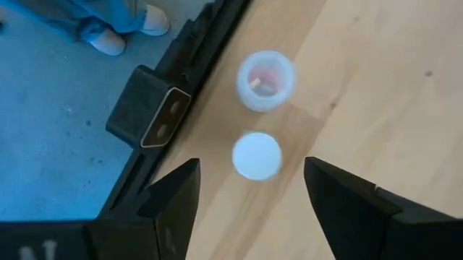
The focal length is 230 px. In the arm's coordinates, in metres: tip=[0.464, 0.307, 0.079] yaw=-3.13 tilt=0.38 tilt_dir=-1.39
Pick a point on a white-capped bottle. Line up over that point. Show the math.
White-capped bottle: at (256, 154)
Going straight down, the gripper lands at: (250, 162)
Error right in the picture ~ 0.003 m
Error up in the picture ~ 0.004 m
Picture right, in the arm's axes = (cos(yaw), sin(yaw)) = (cos(-3.13), sin(-3.13)) = (-1.000, -0.012)
Picture up, in the arm's axes = (-sin(yaw), cos(yaw)) = (0.012, -1.000)
Move = error right * picture right + error up * picture up = 0.003 * (-1.000, -0.012) + 0.004 * (0.012, -1.000) = (-0.003, -0.004) m
Target = tip + move = (0.464, 0.307) + (-0.003, -0.004) = (0.461, 0.303) m
Length of the move = sqrt((-0.003)**2 + (-0.004)**2) = 0.005 m
Lined up already (within 0.02 m)? 0.005 < 0.02, so yes
